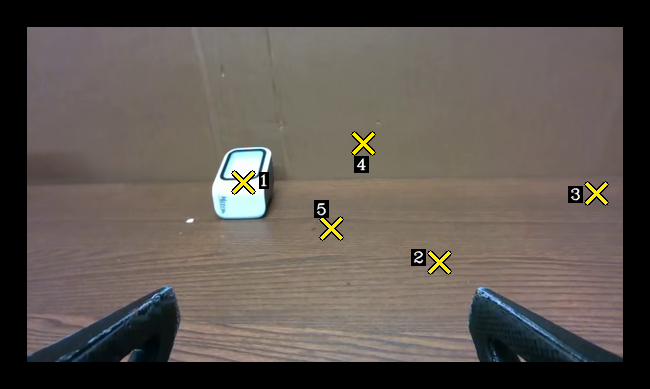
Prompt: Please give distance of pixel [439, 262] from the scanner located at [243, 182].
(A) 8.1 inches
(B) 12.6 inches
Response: B

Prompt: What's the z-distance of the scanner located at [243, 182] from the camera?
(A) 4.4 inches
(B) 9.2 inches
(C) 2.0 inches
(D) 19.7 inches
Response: D

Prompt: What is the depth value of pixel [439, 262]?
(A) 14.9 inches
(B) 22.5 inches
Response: A

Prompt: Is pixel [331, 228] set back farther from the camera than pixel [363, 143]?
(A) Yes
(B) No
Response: B

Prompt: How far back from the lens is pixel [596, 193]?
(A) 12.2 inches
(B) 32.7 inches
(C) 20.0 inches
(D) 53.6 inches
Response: C

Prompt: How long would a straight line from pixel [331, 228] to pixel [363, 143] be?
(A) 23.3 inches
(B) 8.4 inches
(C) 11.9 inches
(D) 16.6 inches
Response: B

